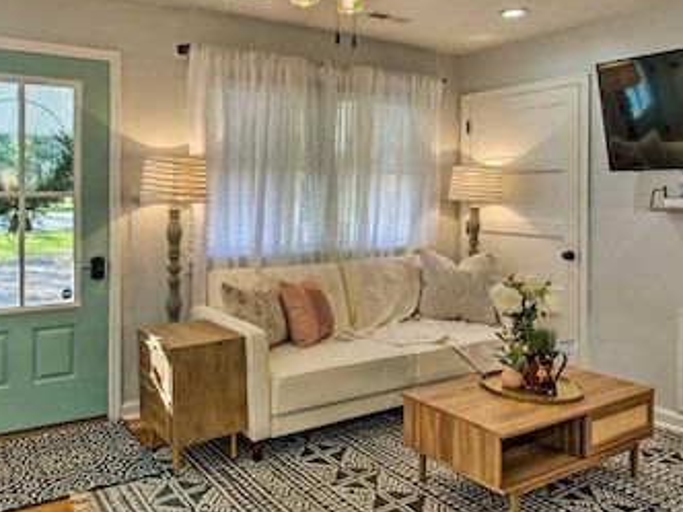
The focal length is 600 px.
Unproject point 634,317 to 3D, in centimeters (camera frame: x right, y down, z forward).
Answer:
(180, 36, 410)

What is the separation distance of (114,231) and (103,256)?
15 cm

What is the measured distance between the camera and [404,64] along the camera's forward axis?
4.68 m

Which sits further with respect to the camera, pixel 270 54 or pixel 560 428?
pixel 270 54

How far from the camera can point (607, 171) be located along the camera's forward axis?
411cm

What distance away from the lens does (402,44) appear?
463 cm

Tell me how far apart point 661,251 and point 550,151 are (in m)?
0.98

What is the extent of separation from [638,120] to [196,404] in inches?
121

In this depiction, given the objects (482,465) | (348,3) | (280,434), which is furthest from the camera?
(280,434)

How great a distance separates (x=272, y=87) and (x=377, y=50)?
1.06 metres

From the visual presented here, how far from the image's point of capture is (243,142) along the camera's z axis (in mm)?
3818

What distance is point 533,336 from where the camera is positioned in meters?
2.92

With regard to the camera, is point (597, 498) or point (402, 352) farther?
point (402, 352)

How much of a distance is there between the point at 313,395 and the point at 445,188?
2442mm

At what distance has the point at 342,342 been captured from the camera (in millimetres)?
3714

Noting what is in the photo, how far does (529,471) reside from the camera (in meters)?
2.74

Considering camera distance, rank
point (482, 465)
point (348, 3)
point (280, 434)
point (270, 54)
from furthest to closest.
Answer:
point (270, 54) → point (280, 434) → point (482, 465) → point (348, 3)

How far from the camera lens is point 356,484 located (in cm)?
299

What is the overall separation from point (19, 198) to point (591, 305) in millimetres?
3657

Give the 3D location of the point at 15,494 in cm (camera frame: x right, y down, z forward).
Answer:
(-145, 105, 267)

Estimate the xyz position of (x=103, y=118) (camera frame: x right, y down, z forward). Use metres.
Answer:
(-1.39, -0.81, 3.33)

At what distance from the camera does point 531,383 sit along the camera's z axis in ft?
9.67

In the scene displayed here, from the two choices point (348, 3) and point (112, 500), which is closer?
point (348, 3)
